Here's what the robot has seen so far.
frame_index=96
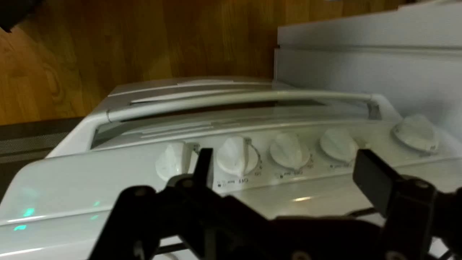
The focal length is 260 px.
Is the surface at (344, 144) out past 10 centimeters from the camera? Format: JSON {"answer": true}
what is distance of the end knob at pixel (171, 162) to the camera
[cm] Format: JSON {"answer_cm": 28.8}
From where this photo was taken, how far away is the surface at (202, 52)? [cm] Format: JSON {"answer_cm": 110.4}
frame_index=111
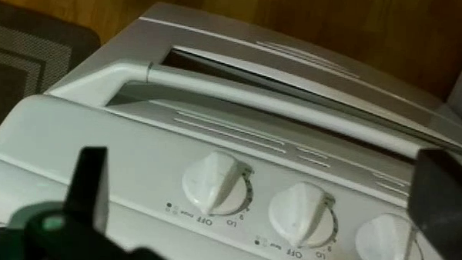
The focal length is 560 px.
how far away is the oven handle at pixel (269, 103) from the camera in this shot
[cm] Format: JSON {"answer_cm": 51.6}
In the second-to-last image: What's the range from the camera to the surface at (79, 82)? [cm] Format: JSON {"answer_cm": 102.6}
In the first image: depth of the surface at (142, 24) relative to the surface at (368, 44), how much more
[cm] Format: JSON {"answer_cm": 39.6}
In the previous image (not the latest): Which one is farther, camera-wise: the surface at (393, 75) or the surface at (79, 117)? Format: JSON {"answer": "surface at (79, 117)"}
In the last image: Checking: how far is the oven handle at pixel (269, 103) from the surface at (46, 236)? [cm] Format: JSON {"answer_cm": 41.7}
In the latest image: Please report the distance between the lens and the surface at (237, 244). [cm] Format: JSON {"answer_cm": 42.2}
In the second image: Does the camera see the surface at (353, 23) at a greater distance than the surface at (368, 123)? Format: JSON {"answer": true}
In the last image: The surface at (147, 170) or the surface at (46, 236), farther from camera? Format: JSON {"answer": "surface at (147, 170)"}
